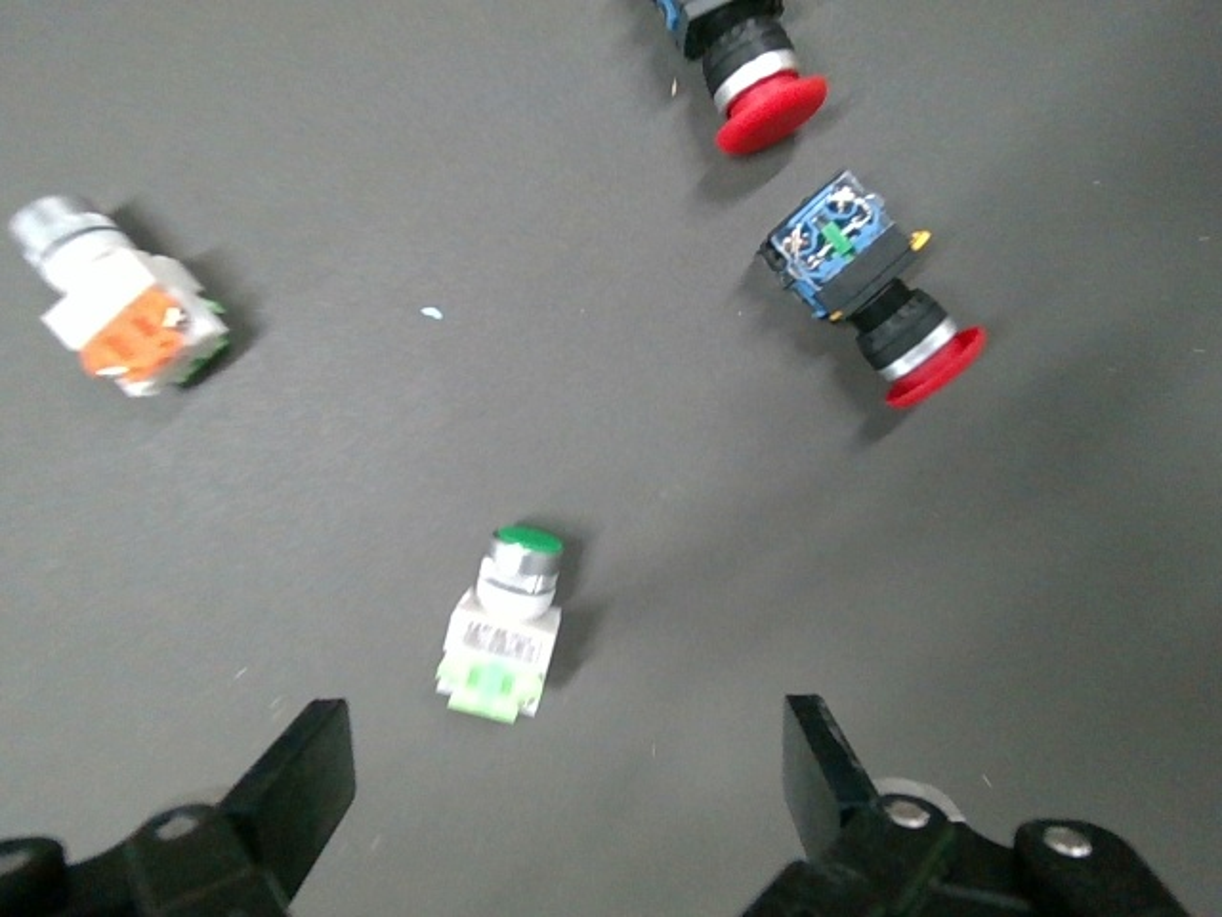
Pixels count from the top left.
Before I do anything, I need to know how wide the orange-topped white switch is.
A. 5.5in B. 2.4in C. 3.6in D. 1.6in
D. 1.6in
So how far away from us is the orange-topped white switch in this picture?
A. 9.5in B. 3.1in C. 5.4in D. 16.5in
A. 9.5in
